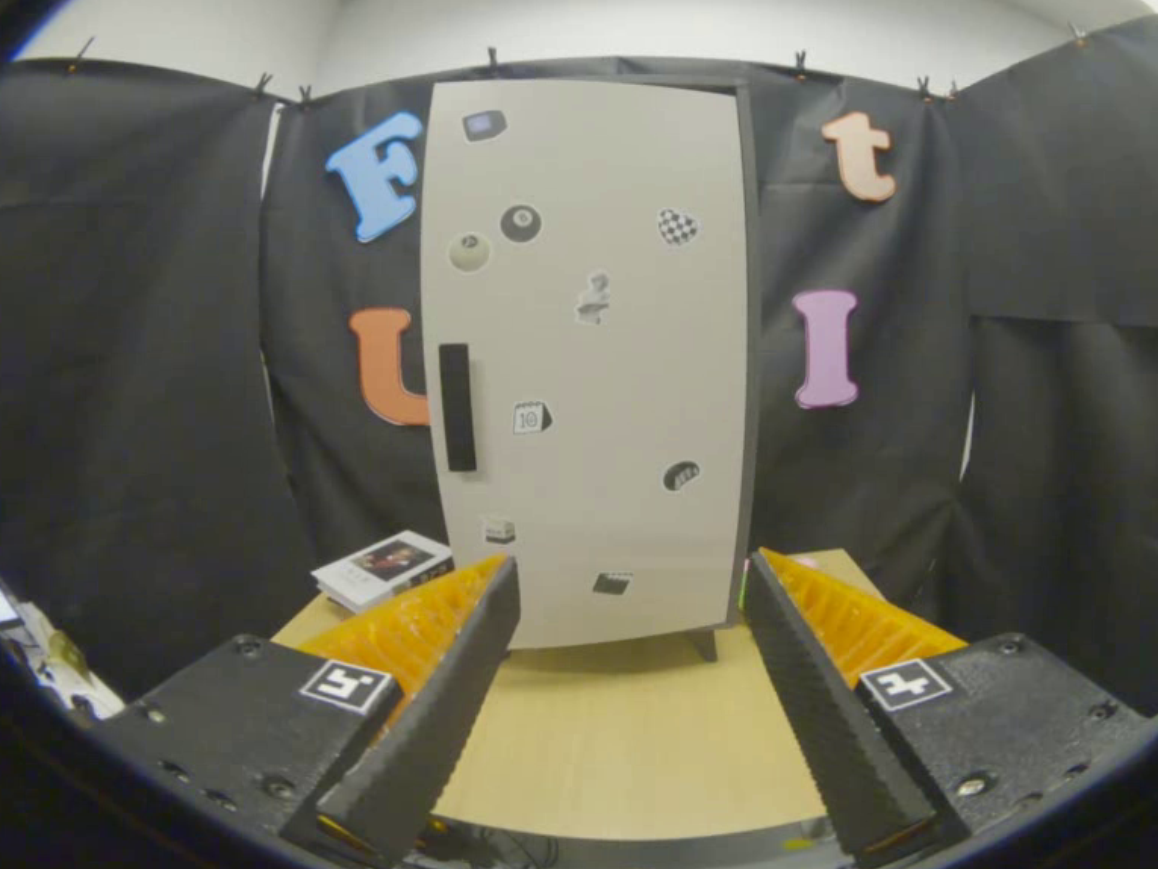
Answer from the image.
Operator: How wide is the tall pale shoe cabinet from the gripper's point of view in inches? Number only.
Robot: 14.2
Operator: For my depth test, please say which of the small white box and the dark vertical handle is the farther object.
Robot: small white box
